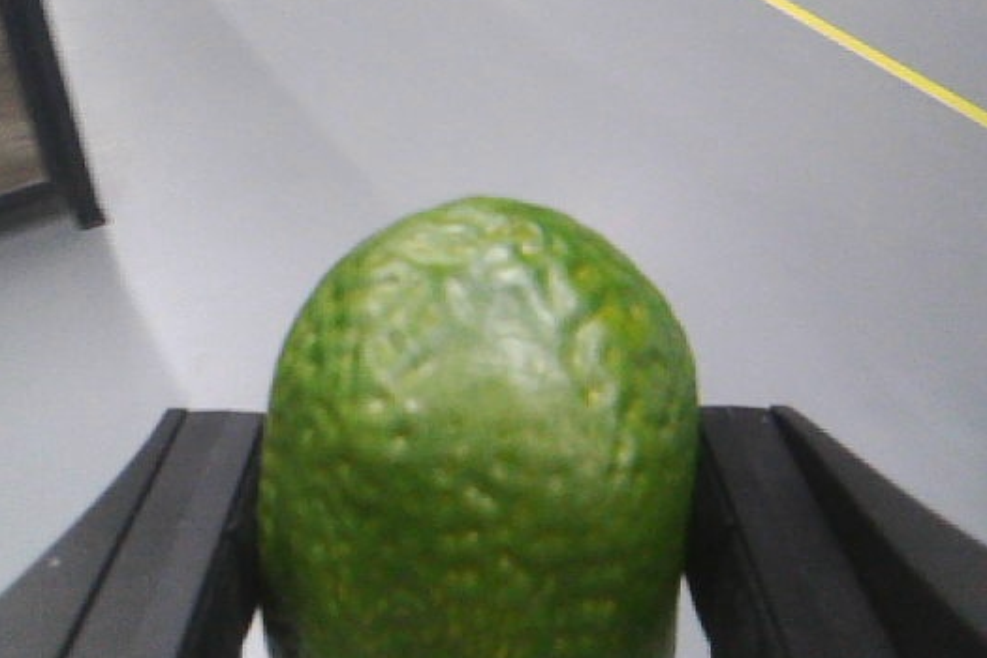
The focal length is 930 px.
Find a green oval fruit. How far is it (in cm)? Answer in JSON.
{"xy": [480, 459], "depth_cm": 9.4}
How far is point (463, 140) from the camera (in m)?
1.983
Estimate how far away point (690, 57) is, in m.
2.308
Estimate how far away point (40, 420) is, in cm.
138.5
